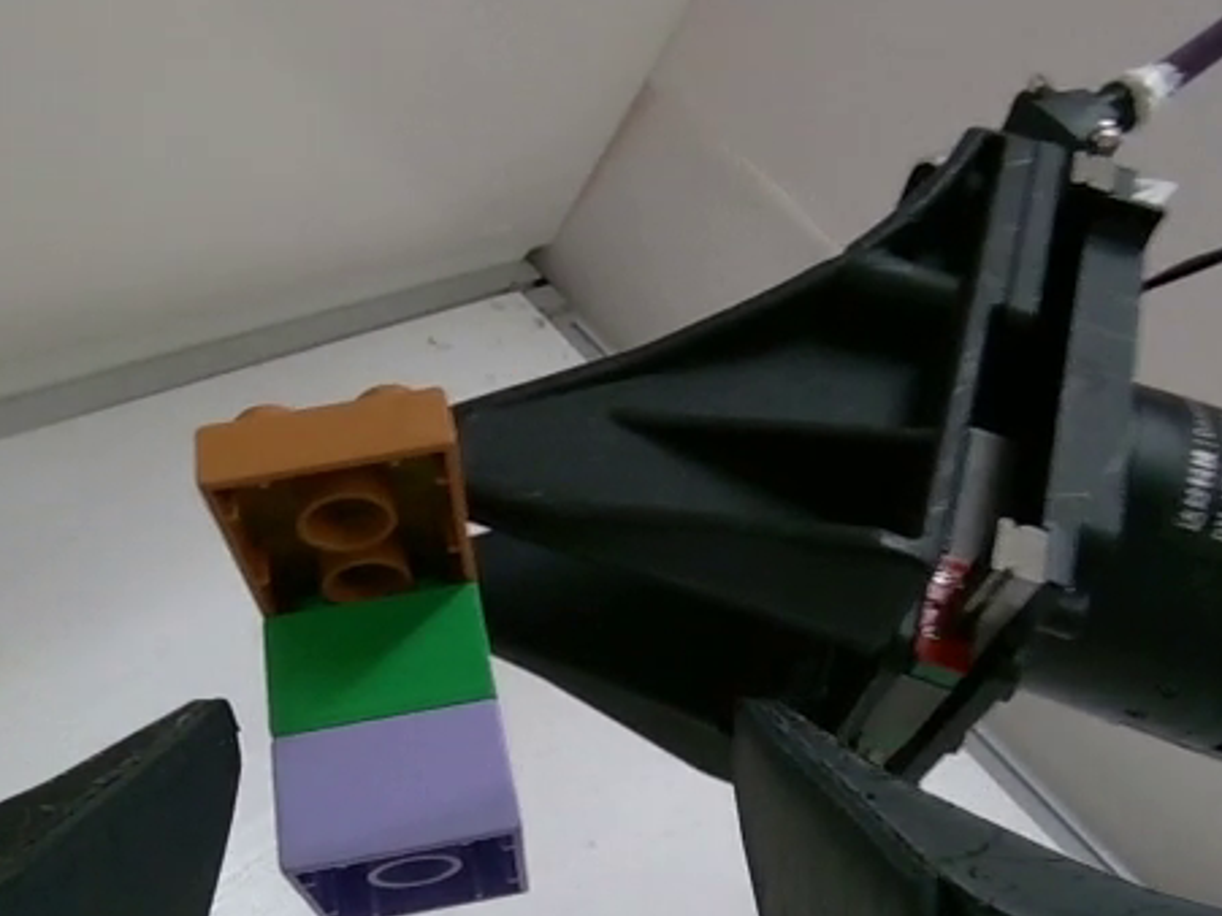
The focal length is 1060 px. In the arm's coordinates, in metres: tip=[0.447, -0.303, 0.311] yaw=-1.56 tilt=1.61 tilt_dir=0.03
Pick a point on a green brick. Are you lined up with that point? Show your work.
Green brick: pixel (394, 657)
Going straight down, the gripper lands at: (478, 721)
Gap right in the image ≈ -0.014 m
Gap up in the image ≈ 0.005 m
Image right, in the arm's axes = (cos(yaw), sin(yaw)) = (cos(-1.56), sin(-1.56)) = (0.011, -1.000)
Image up, in the arm's axes = (-sin(yaw), cos(yaw)) = (1.000, 0.011)
Move = gap right × image right + gap up × image up = -0.014 × (0.011, -1.000) + 0.005 × (1.000, 0.011) = (0.005, 0.014) m
New position = tip + move = (0.447, -0.303) + (0.005, 0.014) = (0.452, -0.289) m
Length of the move = √(0.005² + 0.014²) = 0.015 m
Lined up (within 0.02 m)? 0.015 < 0.02, so yes
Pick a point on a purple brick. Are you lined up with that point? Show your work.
Purple brick: pixel (394, 806)
Going straight down, the gripper lands at: (478, 721)
Gap right in the image ≈ -0.011 m
Gap up in the image ≈ -0.015 m
Image right, in the arm's axes = (cos(yaw), sin(yaw)) = (cos(-1.56), sin(-1.56)) = (0.011, -1.000)
Image up, in the arm's axes = (-sin(yaw), cos(yaw)) = (1.000, 0.011)
Move = gap right × image right + gap up × image up = -0.011 × (0.011, -1.000) + (-0.015) × (1.000, 0.011) = (-0.015, 0.011) m
New position = tip + move = (0.447, -0.303) + (-0.015, 0.011) = (0.432, -0.292) m
Length of the move = √((-0.015)² + 0.011²) = 0.019 m
Lined up (within 0.02 m)? 0.019 < 0.02, so yes
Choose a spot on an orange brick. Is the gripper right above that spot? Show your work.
Orange brick: pixel (334, 502)
Going straight down, the gripper lands at: (478, 721)
Gap right in the image ≈ -0.029 m
Gap up in the image ≈ 0.017 m
Image right, in the arm's axes = (cos(yaw), sin(yaw)) = (cos(-1.56), sin(-1.56)) = (0.011, -1.000)
Image up, in the arm's axes = (-sin(yaw), cos(yaw)) = (1.000, 0.011)
Move = gap right × image right + gap up × image up = -0.029 × (0.011, -1.000) + 0.017 × (1.000, 0.011) = (0.017, 0.029) m
New position = tip + move = (0.447, -0.303) + (0.017, 0.029) = (0.464, -0.274) m
Length of the move = √(0.017² + 0.029²) = 0.034 m
Lined up (within 0.02 m)? 0.034 ≥ 0.02, so no
